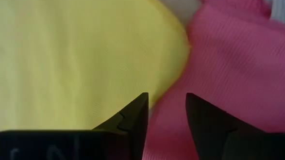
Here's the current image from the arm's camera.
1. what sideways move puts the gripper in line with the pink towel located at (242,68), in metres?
Right by 0.048 metres
